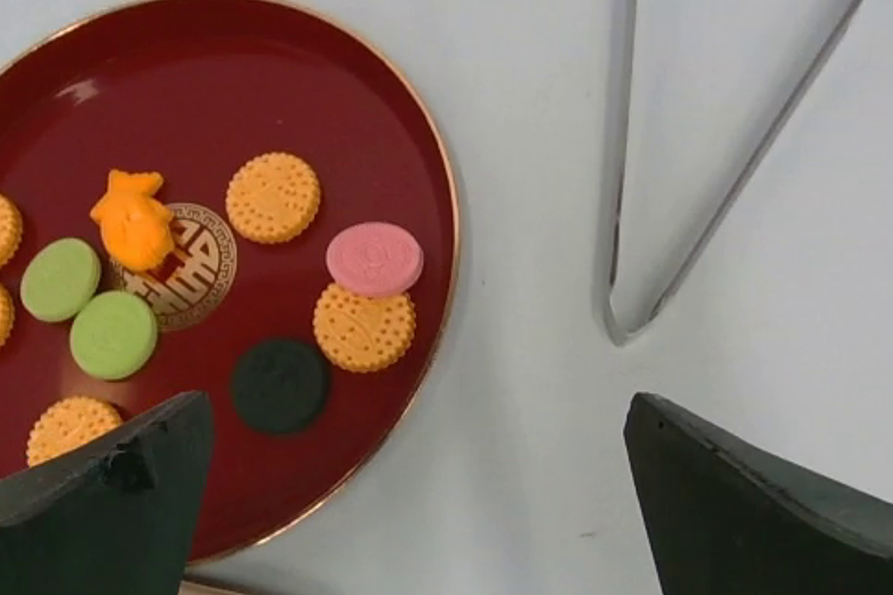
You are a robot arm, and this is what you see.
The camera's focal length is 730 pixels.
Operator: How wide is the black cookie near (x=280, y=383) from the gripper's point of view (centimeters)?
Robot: 4.6
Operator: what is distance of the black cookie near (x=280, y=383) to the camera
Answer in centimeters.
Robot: 33.1
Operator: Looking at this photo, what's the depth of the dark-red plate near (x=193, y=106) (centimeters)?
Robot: 39.6
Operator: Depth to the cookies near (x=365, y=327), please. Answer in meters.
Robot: 0.335
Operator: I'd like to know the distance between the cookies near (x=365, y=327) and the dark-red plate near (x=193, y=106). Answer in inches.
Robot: 6.7
